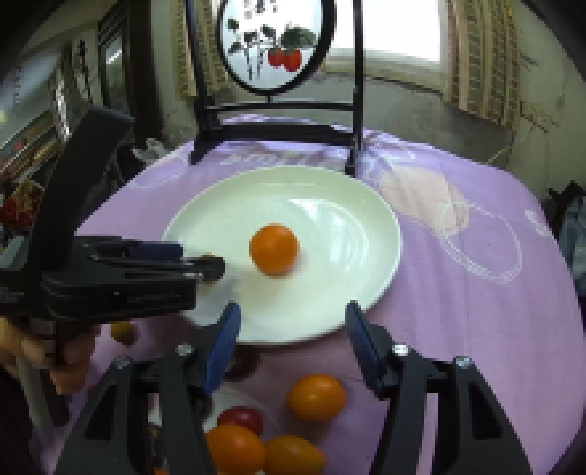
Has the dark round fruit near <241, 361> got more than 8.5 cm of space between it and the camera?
Yes.
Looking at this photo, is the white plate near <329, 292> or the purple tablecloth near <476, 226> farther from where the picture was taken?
The purple tablecloth.
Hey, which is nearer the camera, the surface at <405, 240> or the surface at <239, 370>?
The surface at <239, 370>.
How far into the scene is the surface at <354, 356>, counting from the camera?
16.1 cm.
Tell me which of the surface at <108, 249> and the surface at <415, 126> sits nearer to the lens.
The surface at <108, 249>.
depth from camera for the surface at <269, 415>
13.2 cm.
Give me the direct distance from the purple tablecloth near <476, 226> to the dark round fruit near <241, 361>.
32.2 cm.
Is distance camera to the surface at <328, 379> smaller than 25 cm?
Yes.
